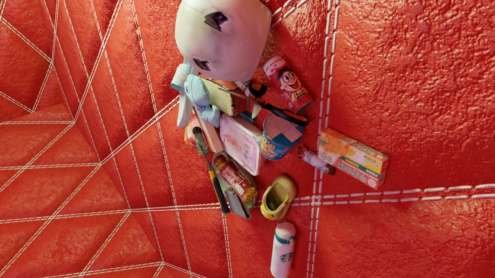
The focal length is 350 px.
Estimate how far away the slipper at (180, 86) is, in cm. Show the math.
Edge pixels: (187, 61), (176, 125)
Physical size across the view ≈ 20.2 cm
Apparent size = sqrt((187 - 176)^2 + (125 - 61)^2) = 65 px
Depth = focal length * physical size / apparent size = 350 * 20.2 / 65 = 108.8 cm
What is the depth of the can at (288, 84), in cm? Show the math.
Edge pixels: (270, 58), (305, 108)
Physical size across the view ≈ 13.9 cm
Apparent size = sqrt((305 - 270)^2 + (108 - 58)^2) = 61 px
Depth = focal length * physical size / apparent size = 350 * 13.9 / 61 = 79.8 cm
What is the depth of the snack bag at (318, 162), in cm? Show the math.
Edge pixels: (297, 150), (335, 171)
Physical size across the view ≈ 10.3 cm
Apparent size = sqrt((335 - 297)^2 + (171 - 150)^2) = 43 px
Depth = focal length * physical size / apparent size = 350 * 10.3 / 43 = 83.8 cm
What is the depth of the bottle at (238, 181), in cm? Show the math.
Edge pixels: (217, 156), (253, 199)
Physical size across the view ≈ 17.6 cm
Apparent size = sqrt((253 - 217)^2 + (199 - 156)^2) = 56 px
Depth = focal length * physical size / apparent size = 350 * 17.6 / 56 = 110.0 cm
